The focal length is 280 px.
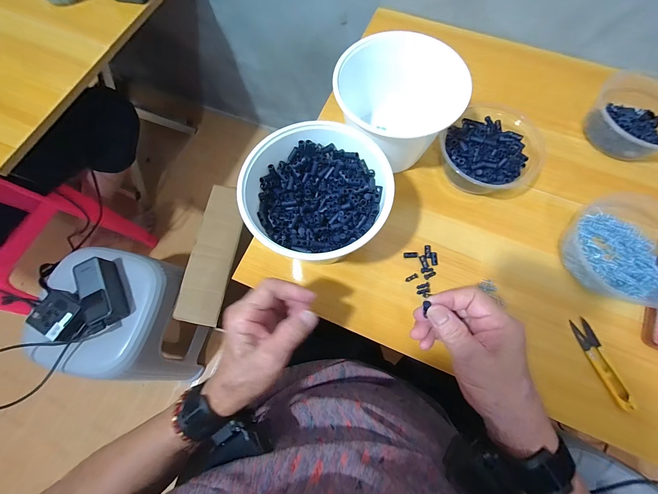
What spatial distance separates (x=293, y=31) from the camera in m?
0.687

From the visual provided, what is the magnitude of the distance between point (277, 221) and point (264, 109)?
0.820 m

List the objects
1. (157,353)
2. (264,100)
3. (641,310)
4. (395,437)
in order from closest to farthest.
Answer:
(395,437), (641,310), (157,353), (264,100)

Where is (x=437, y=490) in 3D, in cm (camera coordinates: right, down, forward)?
(10.3, 23.1, 26.8)

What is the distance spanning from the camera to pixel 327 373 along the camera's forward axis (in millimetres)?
402

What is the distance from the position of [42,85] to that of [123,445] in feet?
2.906

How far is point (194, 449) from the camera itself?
296mm

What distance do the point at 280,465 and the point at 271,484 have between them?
1.6 cm

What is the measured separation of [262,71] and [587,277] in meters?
0.922

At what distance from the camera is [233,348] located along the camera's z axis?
26.3 cm

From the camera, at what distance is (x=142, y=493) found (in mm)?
266

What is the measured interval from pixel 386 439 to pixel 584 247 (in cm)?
36.7

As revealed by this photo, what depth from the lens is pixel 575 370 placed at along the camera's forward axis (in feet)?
1.157

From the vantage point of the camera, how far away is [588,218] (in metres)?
0.394

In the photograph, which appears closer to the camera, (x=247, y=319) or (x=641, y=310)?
(x=247, y=319)

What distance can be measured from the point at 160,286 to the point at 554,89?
0.847 metres

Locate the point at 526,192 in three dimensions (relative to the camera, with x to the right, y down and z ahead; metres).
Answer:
(0.299, -0.083, 0.427)

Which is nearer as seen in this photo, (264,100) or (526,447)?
(526,447)

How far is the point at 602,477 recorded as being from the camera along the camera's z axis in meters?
0.480

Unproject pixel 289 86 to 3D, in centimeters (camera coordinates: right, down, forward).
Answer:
(-12.1, -48.5, 85.2)

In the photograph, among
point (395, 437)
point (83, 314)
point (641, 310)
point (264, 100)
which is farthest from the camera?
point (264, 100)

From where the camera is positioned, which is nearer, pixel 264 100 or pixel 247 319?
pixel 247 319

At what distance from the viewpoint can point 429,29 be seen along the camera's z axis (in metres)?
0.553
